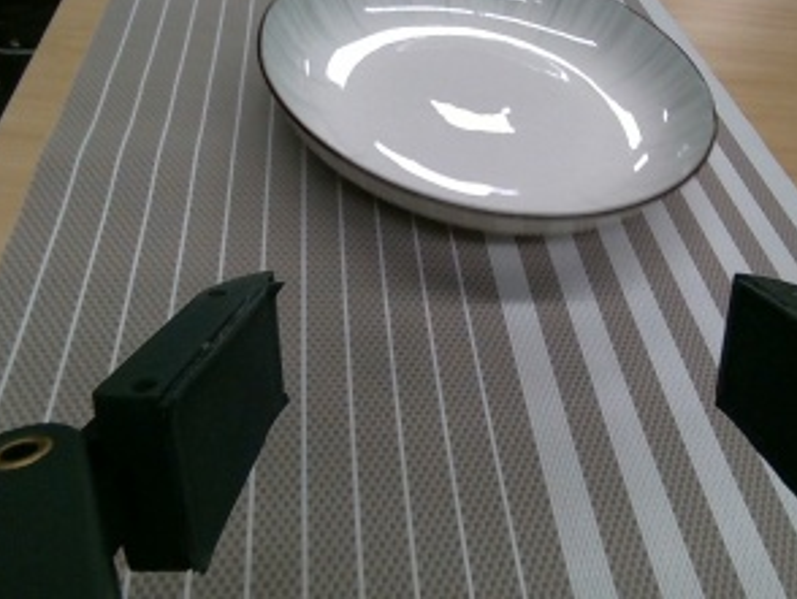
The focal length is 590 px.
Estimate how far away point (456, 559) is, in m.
0.143
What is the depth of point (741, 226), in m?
0.238
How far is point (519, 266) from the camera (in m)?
0.205
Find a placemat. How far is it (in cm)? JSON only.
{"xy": [508, 456], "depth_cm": 16.1}
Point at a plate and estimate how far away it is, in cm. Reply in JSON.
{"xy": [481, 88], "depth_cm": 26.7}
